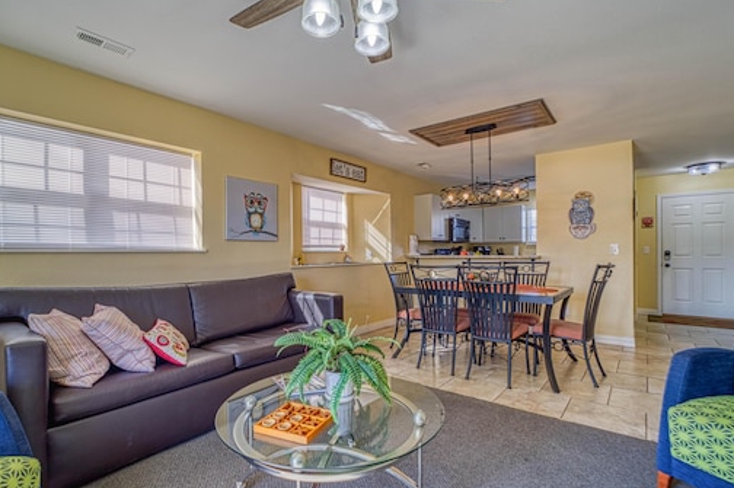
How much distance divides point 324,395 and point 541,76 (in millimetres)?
2680

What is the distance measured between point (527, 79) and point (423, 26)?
1.11 m

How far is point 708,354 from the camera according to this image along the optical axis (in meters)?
1.77

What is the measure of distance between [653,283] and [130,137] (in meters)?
7.83

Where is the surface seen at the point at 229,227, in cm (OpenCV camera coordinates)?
(-133, -15, 358)

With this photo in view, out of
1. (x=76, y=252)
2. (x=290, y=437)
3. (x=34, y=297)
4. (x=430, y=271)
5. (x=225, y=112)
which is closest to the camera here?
(x=290, y=437)

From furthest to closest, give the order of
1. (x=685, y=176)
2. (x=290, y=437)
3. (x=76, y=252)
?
1. (x=685, y=176)
2. (x=76, y=252)
3. (x=290, y=437)

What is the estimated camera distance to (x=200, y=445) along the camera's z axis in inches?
85.1

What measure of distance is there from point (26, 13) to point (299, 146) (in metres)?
2.58

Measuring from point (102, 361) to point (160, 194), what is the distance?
163 cm

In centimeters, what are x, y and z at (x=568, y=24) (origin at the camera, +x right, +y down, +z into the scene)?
(114, -125, 217)

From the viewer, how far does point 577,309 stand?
15.8 feet

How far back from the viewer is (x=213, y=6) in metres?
2.01

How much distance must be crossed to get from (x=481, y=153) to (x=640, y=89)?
2.07 meters

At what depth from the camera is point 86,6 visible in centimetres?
198

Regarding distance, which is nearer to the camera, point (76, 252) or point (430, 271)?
point (76, 252)

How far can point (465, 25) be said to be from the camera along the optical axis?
2.19 metres

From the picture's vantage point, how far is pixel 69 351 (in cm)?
192

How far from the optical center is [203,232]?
3396 millimetres

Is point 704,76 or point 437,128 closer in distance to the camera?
point 704,76

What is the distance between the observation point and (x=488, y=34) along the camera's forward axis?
2274 mm

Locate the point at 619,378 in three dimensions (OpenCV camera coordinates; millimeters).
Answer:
(2207, 1178, 3293)

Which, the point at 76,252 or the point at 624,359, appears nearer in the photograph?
the point at 76,252
